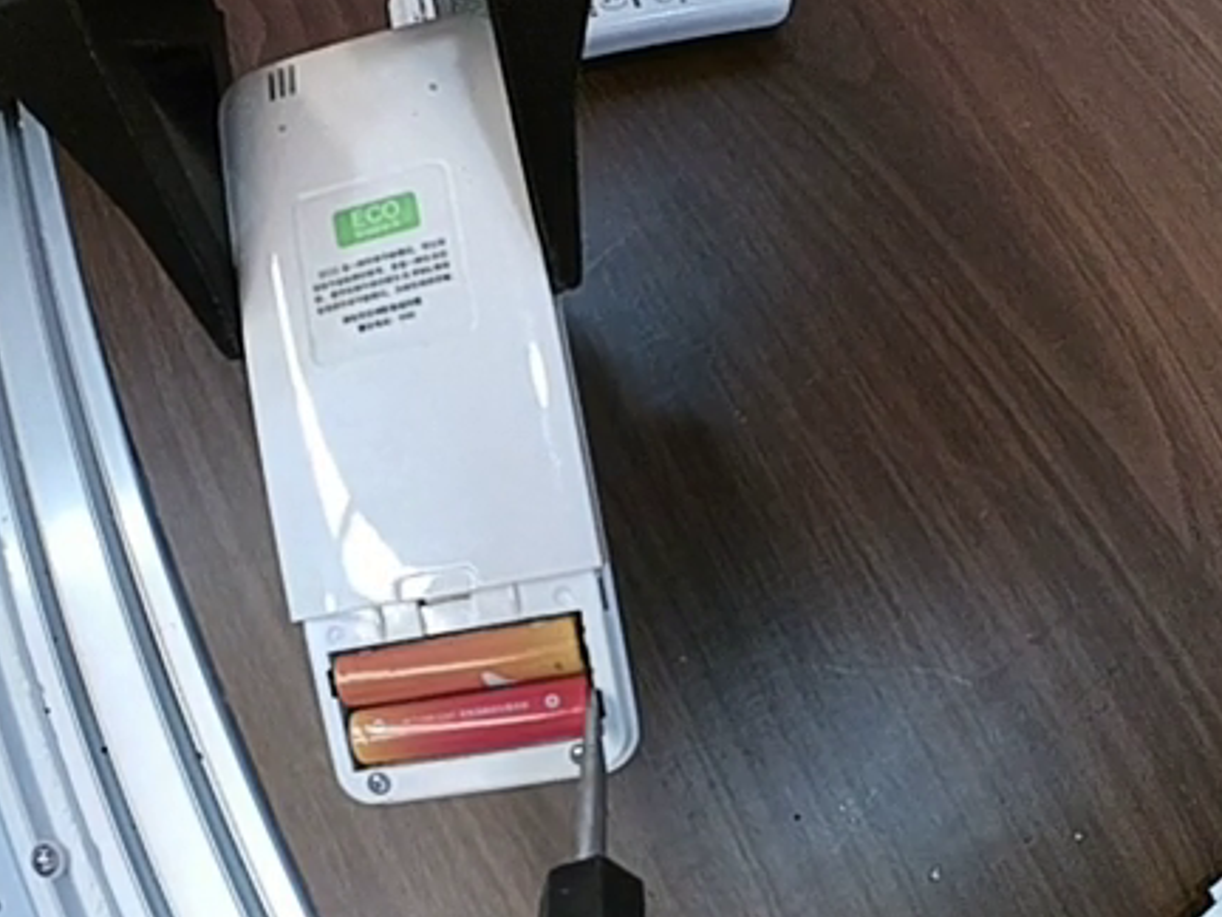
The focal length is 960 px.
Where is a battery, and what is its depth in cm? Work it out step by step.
Location: (530, 714)
Opposite edges: (352, 740), (587, 706)
Size in pixels = √((587 − 352)² + (740 − 706)²) = 237 px
True size ≈ 4.1 cm
Distance = focal length × true size ÷ size in pixels = 960 × 4.1 ÷ 237 = 16.6 cm
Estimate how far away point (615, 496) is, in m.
0.262
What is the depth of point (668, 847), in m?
0.241
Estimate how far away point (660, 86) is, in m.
0.290
